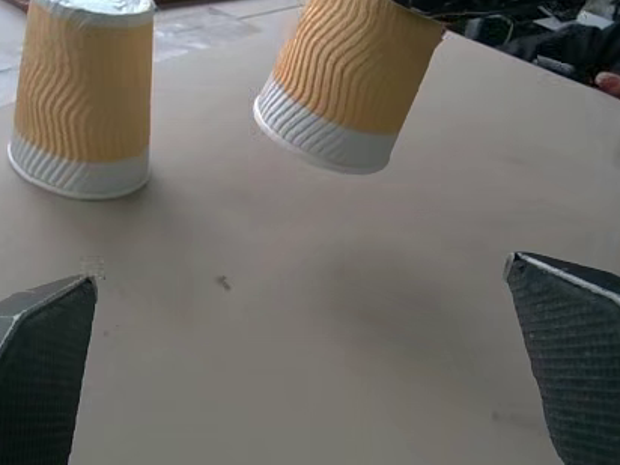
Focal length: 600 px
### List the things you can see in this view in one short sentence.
I can see two upside-down ripple-textured paper cups, a pale tabletop, two dark gripper fingers and some dark clutter in the background.

### how far between point x=328, y=119 and the held cup at x=349, y=51
Use a full sentence.
A string stretched from point x=328, y=119 to the held cup at x=349, y=51 would measure 2.9 cm.

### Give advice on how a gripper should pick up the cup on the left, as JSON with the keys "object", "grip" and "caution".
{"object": "left paper cup", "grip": "close the fingers gently on opposite sides of the cup wall", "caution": "use light force so the cup is not crushed"}

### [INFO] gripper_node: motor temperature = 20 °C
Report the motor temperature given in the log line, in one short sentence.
The motor temperature is 20 °C.

### how far between point x=381, y=265 and point x=348, y=72
Use a full sentence.
In the real scene, point x=381, y=265 and point x=348, y=72 are separated by 9.6 cm, point to point.

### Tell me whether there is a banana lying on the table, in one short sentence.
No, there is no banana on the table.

### Need to know how much deeper point x=348, y=72 is than point x=164, y=364. Use a full sentence.
In this image, point x=348, y=72 is behind point x=164, y=364 by roughly 4.6 cm.

